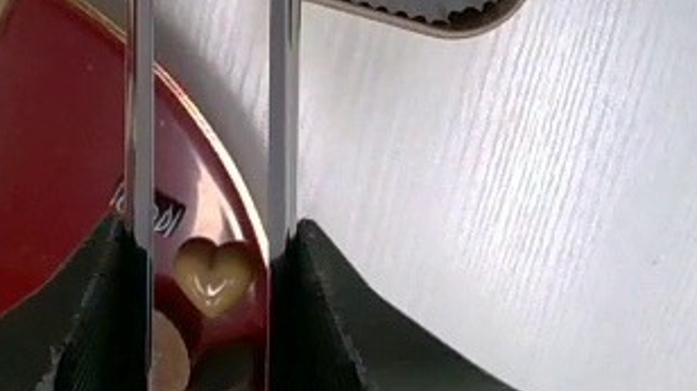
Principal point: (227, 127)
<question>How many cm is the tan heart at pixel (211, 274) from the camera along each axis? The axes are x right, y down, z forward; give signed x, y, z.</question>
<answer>(-0.6, 5.2, 31.6)</answer>
